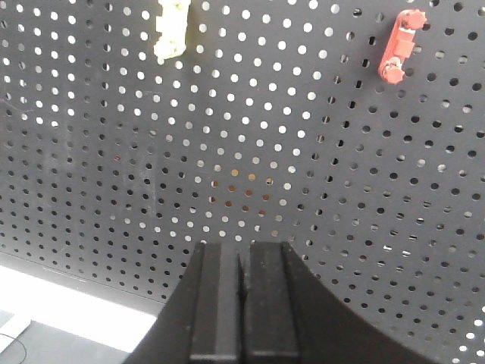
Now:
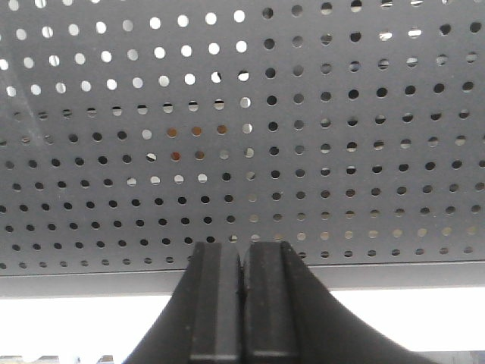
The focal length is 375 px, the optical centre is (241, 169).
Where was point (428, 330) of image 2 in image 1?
out of view
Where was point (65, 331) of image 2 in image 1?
[112, 330]
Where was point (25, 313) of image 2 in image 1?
[88, 308]
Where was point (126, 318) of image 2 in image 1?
hidden
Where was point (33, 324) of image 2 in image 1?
[92, 319]
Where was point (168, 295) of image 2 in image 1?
hidden
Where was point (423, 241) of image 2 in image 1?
hidden
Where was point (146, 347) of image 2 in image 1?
on the gripper
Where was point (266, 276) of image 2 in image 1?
on the gripper
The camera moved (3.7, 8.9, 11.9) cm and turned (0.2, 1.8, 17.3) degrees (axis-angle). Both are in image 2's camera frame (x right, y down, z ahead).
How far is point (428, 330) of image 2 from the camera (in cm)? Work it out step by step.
Same point in image 1: out of view, so can't triangulate
Estimated depth ~ 25.2 cm
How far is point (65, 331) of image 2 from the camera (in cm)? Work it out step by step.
Same point in image 1: (112, 330)
Lens distortion: small
With the camera's turn undone = (112, 330) rotated by (-0.2, -1.8, -17.3) degrees = (153, 366)
Shift in x = 153 - 65 = 88 px
Pixels from centre = 153 - 241 = -88 px
Depth = (focal length * move right - pixels from centre * move ahead) / shift = (375 * 3.7 - (-88) * 11.9) / 88 = (1387.5 - (-1047.2)) / 88 = 2434.7 / 88 = 27.7 cm
